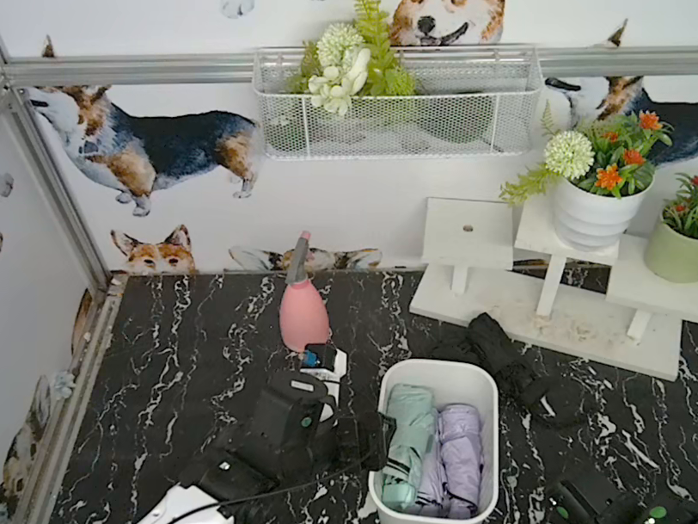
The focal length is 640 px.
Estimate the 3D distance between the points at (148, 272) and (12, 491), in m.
0.475
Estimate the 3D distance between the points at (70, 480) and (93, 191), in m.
0.495
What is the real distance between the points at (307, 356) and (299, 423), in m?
0.113
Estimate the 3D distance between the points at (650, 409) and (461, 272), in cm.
39.1
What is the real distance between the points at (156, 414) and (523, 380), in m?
0.596
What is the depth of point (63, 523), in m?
0.925
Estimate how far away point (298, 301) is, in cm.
105.8
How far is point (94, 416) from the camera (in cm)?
104.3
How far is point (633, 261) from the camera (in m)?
1.042
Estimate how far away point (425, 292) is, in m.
1.192
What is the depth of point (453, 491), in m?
0.900
